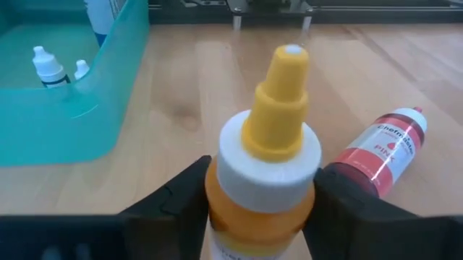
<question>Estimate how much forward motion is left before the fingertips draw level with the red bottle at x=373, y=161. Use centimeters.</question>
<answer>2.4 centimeters</answer>
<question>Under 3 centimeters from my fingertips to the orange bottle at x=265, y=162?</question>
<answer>No</answer>
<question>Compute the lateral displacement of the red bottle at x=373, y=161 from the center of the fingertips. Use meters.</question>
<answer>0.071 meters right</answer>
